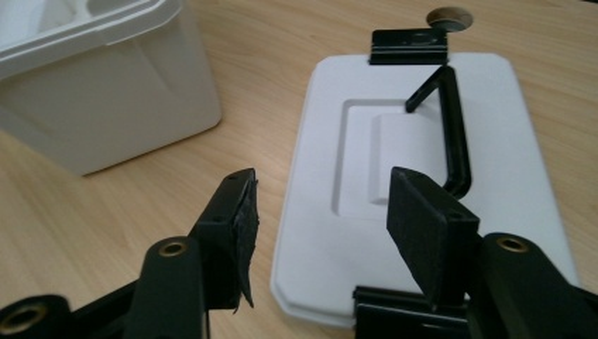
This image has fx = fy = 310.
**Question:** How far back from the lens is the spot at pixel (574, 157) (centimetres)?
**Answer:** about 23 centimetres

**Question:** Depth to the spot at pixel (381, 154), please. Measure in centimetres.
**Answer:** about 23 centimetres

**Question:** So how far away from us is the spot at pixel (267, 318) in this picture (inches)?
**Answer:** about 8 inches

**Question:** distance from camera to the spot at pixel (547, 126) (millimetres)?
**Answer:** about 253 millimetres

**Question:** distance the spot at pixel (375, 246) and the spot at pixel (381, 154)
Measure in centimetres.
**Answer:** about 7 centimetres

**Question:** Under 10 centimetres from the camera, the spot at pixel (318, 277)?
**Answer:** no

